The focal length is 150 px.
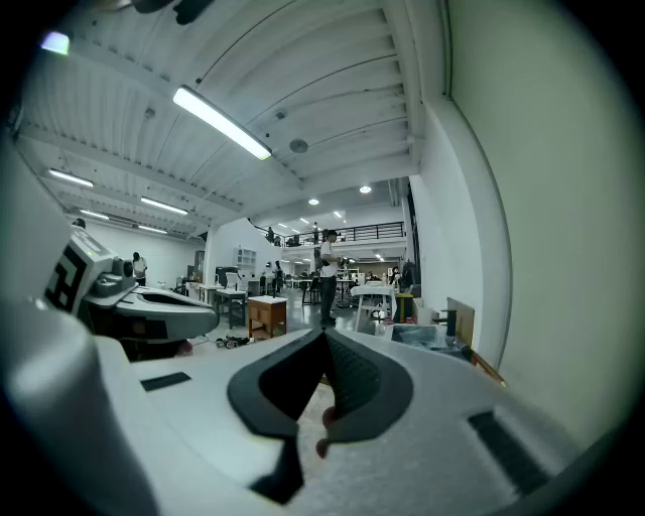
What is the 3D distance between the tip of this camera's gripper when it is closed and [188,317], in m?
0.122

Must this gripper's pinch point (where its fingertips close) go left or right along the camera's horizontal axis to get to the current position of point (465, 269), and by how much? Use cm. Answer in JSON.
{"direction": "right", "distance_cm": 94.2}

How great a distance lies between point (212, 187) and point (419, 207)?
4135 millimetres

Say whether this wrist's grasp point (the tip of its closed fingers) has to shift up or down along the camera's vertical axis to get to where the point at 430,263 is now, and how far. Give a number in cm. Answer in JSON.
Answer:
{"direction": "down", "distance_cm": 12.1}

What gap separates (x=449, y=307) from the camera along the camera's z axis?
103.6cm

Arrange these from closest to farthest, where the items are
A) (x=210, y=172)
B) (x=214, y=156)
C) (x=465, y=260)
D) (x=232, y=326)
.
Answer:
(x=465, y=260) < (x=214, y=156) < (x=210, y=172) < (x=232, y=326)

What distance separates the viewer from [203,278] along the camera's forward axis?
4.172 m

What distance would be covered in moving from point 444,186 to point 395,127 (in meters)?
1.046

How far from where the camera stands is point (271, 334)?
2.221 meters

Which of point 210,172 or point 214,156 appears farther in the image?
point 210,172

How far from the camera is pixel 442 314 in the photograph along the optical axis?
4.067 feet

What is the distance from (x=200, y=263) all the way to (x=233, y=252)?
1.744m

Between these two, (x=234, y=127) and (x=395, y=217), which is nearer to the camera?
(x=234, y=127)

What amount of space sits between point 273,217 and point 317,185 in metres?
3.299

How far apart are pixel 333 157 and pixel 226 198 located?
2.706 meters

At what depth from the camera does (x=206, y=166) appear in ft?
6.533

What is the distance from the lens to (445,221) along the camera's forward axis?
44.71 inches

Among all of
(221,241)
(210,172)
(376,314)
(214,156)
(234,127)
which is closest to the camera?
(234,127)

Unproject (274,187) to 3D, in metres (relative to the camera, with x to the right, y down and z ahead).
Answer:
(-1.002, -1.290, 2.863)

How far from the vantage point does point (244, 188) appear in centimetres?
284.2

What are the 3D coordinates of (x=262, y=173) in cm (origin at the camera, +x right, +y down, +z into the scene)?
(-108.0, -136.5, 238.7)

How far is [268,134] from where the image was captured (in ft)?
5.159

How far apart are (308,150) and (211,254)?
4281mm

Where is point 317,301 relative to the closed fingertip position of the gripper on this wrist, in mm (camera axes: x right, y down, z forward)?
(-194, 1628, 4778)

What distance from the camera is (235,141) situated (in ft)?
4.210

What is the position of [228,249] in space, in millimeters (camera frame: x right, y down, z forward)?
(-3192, -66, 4561)

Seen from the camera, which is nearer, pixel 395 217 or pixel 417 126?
pixel 417 126
